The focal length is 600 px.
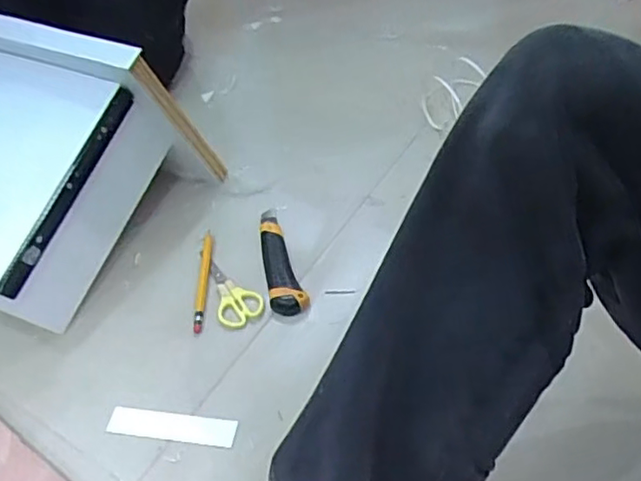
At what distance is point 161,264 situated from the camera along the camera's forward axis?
75.0cm

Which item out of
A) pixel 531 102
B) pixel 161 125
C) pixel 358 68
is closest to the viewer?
pixel 531 102

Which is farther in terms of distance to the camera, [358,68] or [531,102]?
[358,68]

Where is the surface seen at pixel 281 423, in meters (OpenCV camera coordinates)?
(-0.037, 0.175, 0.579)

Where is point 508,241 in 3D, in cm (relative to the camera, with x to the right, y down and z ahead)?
(10.5, 0.1, 33.9)

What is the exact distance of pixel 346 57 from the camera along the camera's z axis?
1.133 metres

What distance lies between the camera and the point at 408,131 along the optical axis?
4.515 ft

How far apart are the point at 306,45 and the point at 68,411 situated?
0.769m

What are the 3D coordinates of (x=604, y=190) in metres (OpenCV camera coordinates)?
(0.152, -0.027, 0.325)

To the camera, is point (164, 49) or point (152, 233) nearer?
point (152, 233)

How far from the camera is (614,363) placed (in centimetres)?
57.7

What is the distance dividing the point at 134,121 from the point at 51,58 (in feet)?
0.360

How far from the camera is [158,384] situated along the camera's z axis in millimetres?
622

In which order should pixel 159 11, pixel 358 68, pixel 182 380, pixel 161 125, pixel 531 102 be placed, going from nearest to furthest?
pixel 531 102 < pixel 182 380 < pixel 161 125 < pixel 159 11 < pixel 358 68

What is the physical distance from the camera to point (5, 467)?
0.564 metres

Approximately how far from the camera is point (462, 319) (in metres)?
0.344

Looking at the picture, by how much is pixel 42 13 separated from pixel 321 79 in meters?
0.533

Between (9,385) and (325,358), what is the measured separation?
1.084 feet

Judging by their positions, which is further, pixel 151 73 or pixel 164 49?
pixel 164 49

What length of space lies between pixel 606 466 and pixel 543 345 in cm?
25.7

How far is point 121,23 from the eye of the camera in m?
1.107

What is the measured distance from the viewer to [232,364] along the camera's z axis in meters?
0.628

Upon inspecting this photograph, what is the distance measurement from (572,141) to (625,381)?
34.3cm
